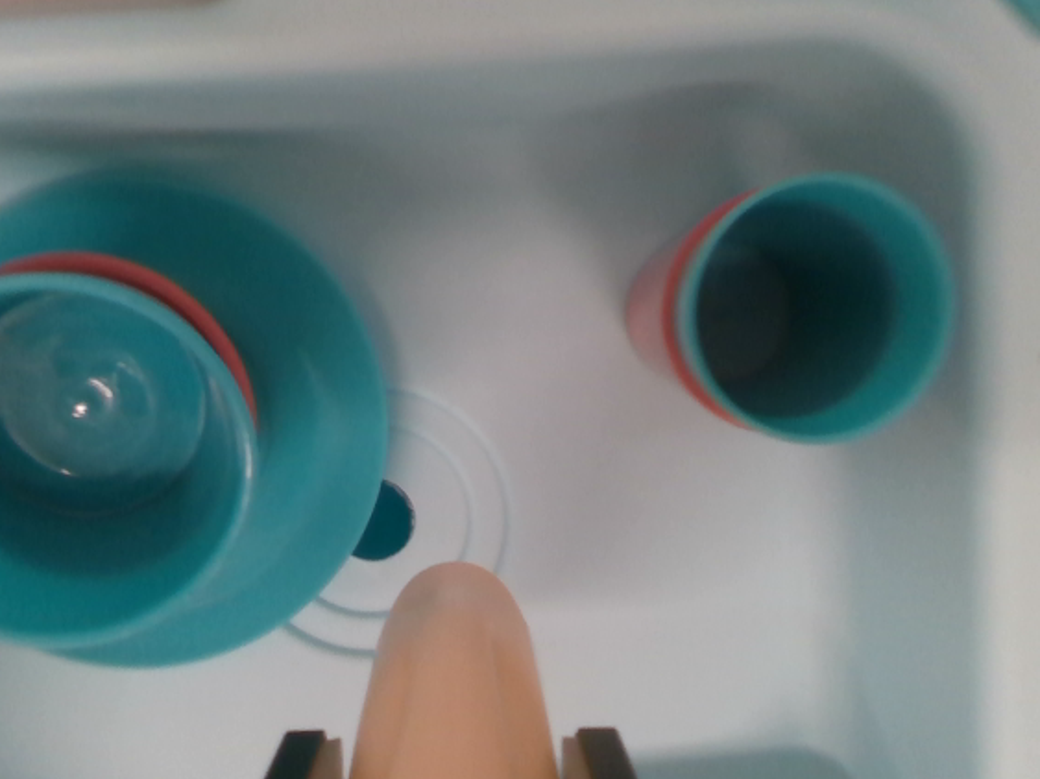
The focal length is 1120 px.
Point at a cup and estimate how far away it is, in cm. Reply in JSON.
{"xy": [800, 311], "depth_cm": 22.0}
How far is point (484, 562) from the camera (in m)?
0.25
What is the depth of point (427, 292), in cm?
23.8
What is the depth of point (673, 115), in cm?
22.8
